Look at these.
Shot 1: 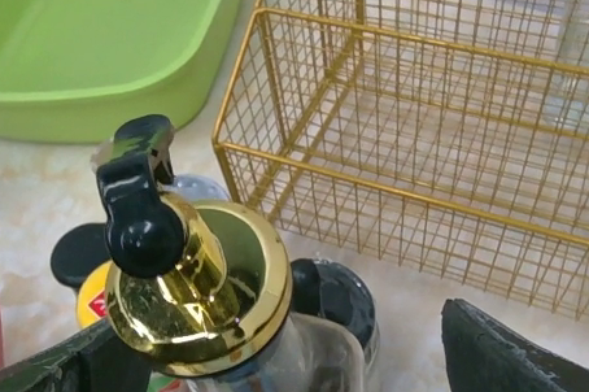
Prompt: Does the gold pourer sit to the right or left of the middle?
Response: left

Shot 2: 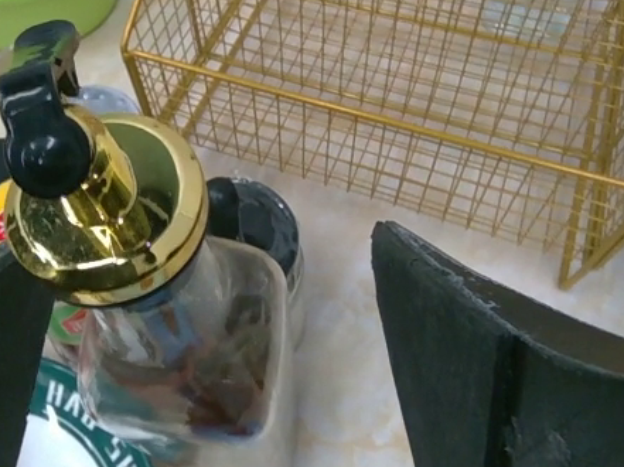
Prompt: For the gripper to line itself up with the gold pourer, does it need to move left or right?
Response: left

